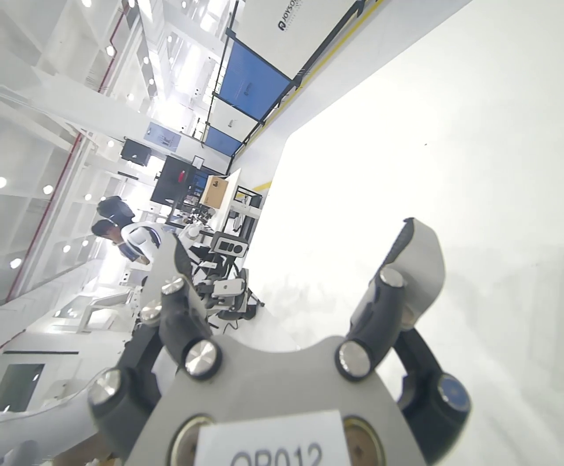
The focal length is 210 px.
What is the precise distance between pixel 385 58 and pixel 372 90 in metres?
1.456

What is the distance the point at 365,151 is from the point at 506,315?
1.007 feet

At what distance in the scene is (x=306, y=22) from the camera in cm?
215.3

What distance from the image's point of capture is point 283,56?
2.605 metres

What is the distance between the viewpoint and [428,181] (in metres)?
0.263

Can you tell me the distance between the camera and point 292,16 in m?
2.123

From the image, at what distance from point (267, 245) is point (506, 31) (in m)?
0.588

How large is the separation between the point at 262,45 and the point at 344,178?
304.4 cm

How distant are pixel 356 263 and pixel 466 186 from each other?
16.7cm

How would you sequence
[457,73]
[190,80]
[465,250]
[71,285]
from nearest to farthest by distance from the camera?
1. [465,250]
2. [457,73]
3. [71,285]
4. [190,80]

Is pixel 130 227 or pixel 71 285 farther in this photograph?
pixel 71 285

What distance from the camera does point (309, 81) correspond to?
8.416ft

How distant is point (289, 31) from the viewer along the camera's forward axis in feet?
7.513

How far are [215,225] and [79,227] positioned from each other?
5361mm

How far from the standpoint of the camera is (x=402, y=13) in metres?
1.412

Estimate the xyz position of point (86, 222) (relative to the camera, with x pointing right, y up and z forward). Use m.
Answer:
(-4.987, -0.005, 4.878)

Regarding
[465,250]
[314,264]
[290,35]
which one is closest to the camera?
[465,250]

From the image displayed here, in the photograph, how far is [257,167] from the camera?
11.398ft

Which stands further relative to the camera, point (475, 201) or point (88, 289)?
point (88, 289)

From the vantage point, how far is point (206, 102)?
5.194 metres

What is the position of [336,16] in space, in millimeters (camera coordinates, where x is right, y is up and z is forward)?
(519, 2108, 2032)

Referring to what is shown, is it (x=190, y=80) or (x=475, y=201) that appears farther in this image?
(x=190, y=80)

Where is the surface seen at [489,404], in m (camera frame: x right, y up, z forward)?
(0.164, -0.148, 0.158)
